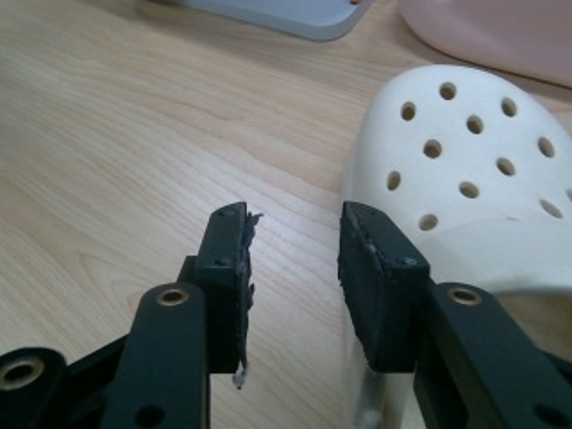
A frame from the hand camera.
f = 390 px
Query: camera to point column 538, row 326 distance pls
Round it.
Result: 7 inches
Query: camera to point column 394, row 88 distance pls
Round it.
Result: 7 inches
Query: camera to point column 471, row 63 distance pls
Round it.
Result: 10 inches
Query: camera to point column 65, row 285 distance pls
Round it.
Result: 9 inches
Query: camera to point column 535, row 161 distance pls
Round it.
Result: 6 inches
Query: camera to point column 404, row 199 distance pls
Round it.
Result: 5 inches
